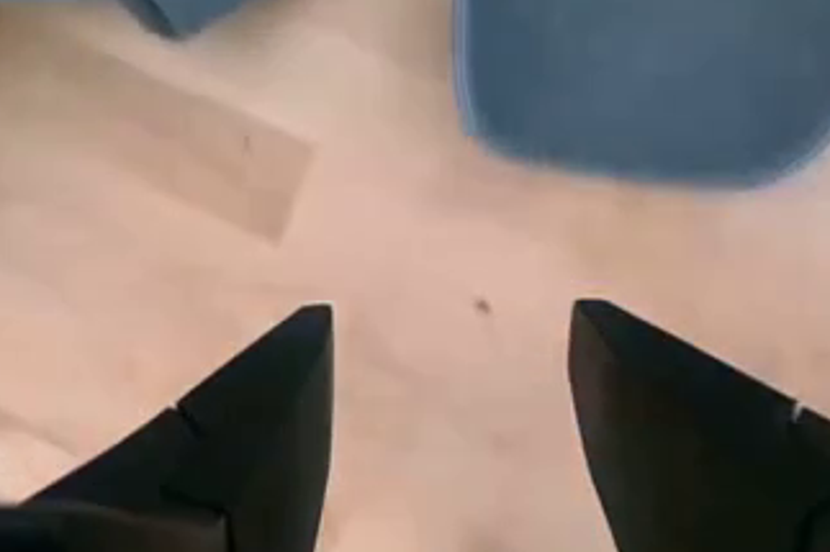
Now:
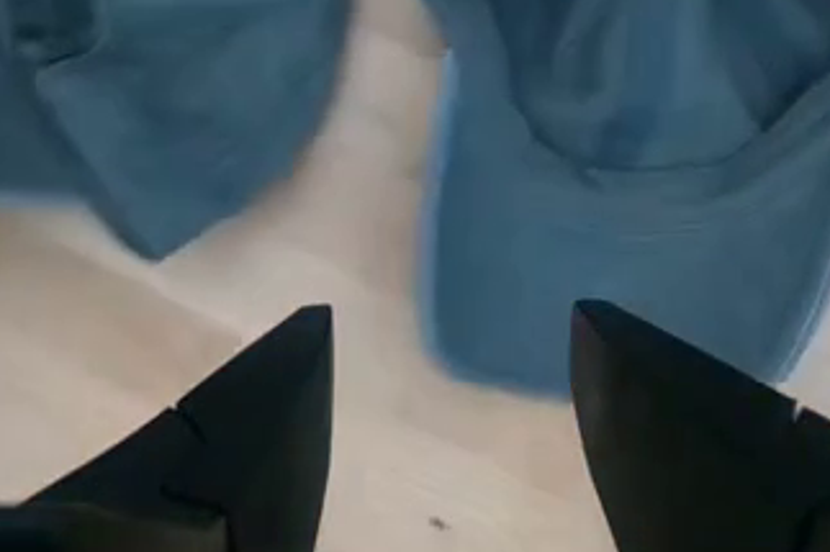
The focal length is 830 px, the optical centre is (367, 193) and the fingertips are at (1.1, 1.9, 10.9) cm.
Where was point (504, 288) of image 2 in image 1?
[545, 59]
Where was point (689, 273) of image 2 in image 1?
[738, 36]
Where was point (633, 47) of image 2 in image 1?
out of view
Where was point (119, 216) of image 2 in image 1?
out of view
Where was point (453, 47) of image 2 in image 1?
out of view
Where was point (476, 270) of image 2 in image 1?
[515, 39]
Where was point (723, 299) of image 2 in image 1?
[772, 61]
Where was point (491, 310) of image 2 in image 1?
[533, 87]
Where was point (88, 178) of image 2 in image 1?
out of view
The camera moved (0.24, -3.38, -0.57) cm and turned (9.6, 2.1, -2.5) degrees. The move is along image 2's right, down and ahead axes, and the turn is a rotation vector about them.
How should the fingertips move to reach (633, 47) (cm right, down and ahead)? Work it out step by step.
Same point in image 1: out of view, so can't triangulate
Estimated depth ≈ 30.3 cm
Right of the camera = (x - centre x) · depth / focal length = (633 - 367) · 30.3 / 830 = 9.7 cm
Down from the camera = (y - centre y) · depth / focal length = (47 - 193) · 30.3 / 830 = -5.3 cm
From the fingertips = (right, down, depth) - fingertips = (9.7, -5.3, 30.3) - (1.1, 1.9, 10.9) = (8.6, -7.2, 19.4) cm
Between the fingers? no
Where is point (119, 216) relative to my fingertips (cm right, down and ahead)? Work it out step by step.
Same point in image 1: out of view, so can't triangulate
Estimated depth ≈ 31.3 cm
Right of the camera = (x - centre x) · depth / focal length = (119 - 367) · 31.3 / 830 = -9.4 cm
Down from the camera = (y - centre y) · depth / focal length = (216 - 193) · 31.3 / 830 = 0.9 cm
From the fingertips = (right, down, depth) - fingertips = (-9.4, 0.9, 31.3) - (1.1, 1.9, 10.9) = (-10.5, -1.0, 20.4) cm
Between the fingers? no
